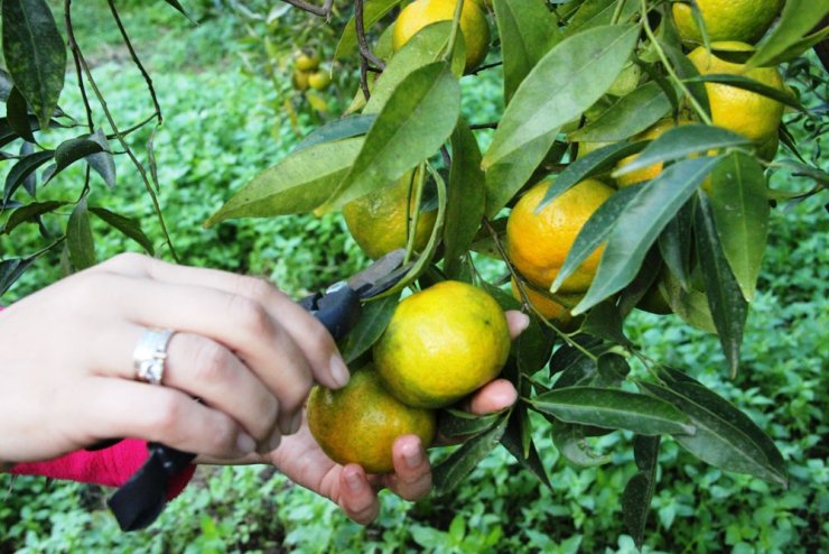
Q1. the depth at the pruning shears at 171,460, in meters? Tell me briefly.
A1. It's 0.569 m away.

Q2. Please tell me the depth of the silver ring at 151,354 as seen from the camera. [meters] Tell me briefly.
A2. 0.550 m.

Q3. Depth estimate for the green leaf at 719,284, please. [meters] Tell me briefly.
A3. 0.585 m from the camera.

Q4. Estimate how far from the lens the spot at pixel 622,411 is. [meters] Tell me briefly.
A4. About 0.626 m from the camera.

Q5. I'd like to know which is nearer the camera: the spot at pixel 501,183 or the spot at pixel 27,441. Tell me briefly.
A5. Closer: the spot at pixel 27,441

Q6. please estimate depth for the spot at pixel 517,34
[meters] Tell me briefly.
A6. The spot at pixel 517,34 sits about 0.646 m away.

